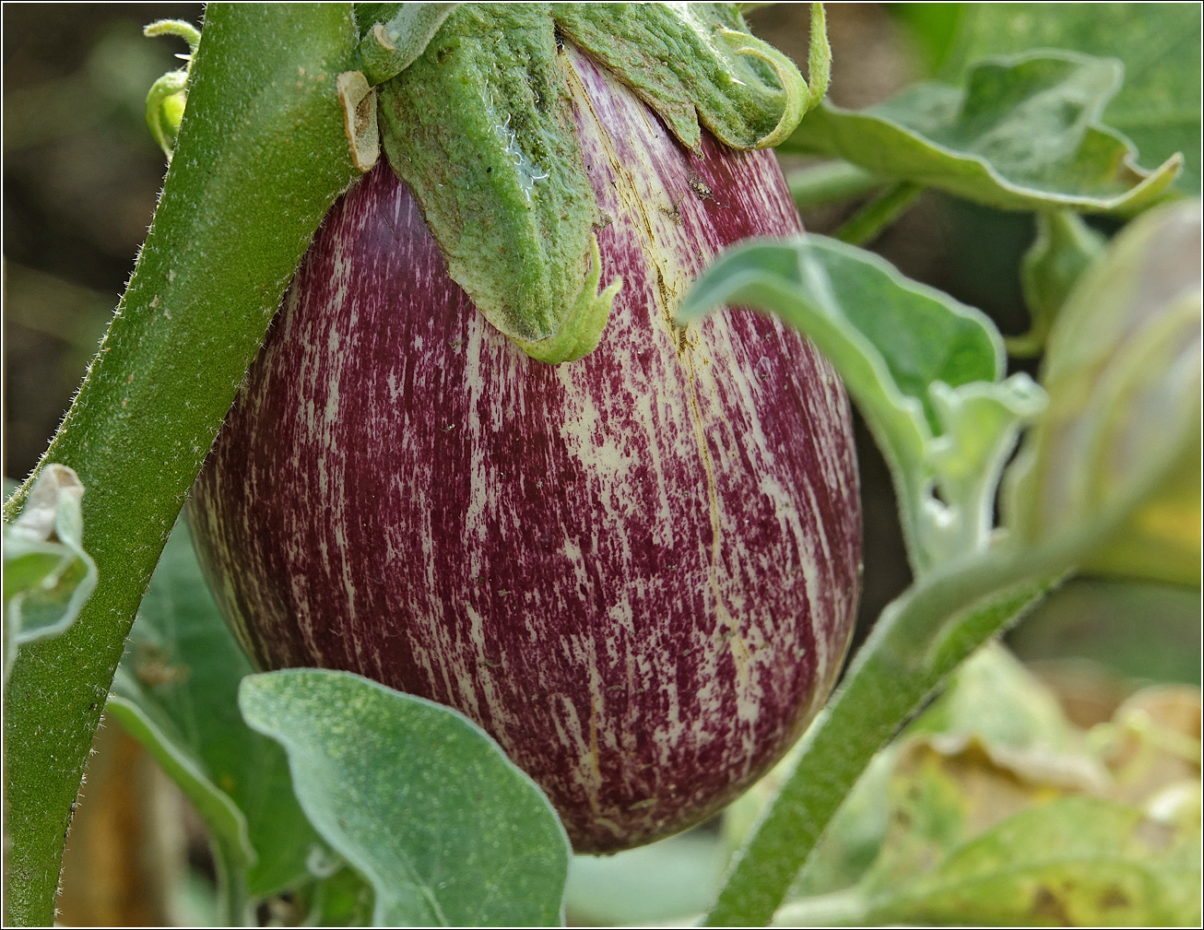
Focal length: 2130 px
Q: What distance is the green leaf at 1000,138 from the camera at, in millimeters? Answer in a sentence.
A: The distance between the lens and the green leaf at 1000,138 is 349 mm.
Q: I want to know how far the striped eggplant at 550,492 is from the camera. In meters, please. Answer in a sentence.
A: From the viewpoint of this photo, the striped eggplant at 550,492 is 0.291 m away.
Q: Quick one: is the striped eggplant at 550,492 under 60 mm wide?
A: No
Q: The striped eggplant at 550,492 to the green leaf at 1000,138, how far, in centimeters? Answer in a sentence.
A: As the crow flies, the striped eggplant at 550,492 to the green leaf at 1000,138 is 10.9 cm.
